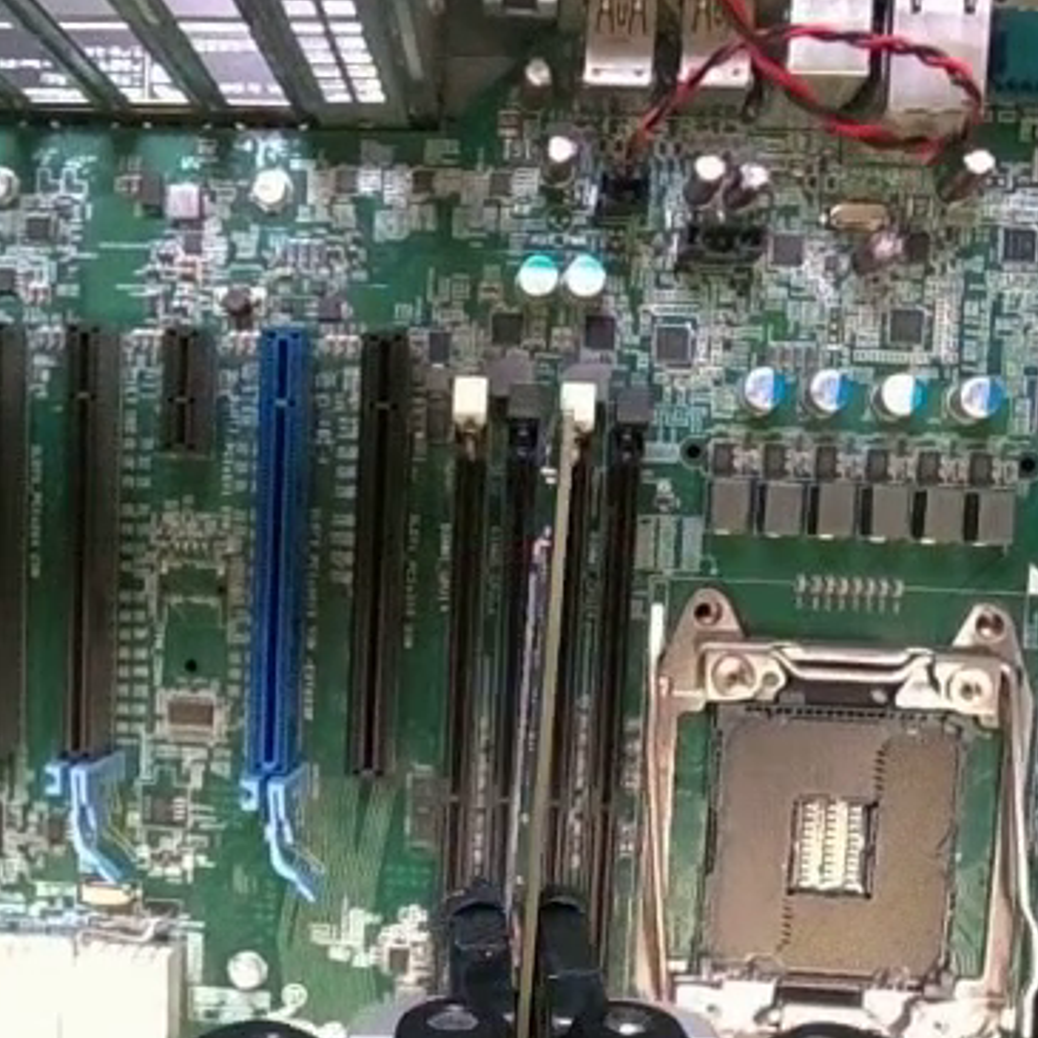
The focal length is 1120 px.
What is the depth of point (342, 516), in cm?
23.4
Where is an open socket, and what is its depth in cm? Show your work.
Location: (828, 848)
Edges: (647, 811), (1027, 831)
Apparent size = √((1027 - 647)² + (831 - 811)²) = 381 px
True size ≈ 7.5 cm
Distance = focal length · true size / apparent size = 1120 · 7.5 / 381 = 22.0 cm
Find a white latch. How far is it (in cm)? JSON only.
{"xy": [581, 402], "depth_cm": 21.0}
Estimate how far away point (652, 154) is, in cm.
22.3
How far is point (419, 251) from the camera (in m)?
0.229
